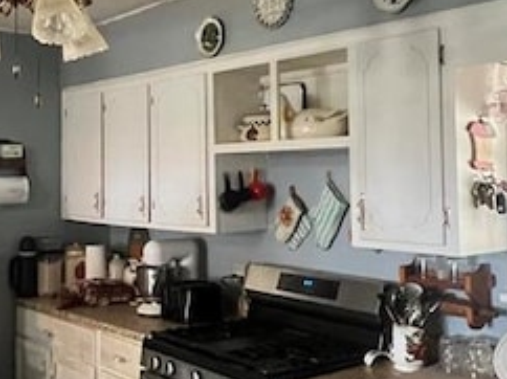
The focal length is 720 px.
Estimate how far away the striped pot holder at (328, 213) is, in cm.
292.6
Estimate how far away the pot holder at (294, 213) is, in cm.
309.8
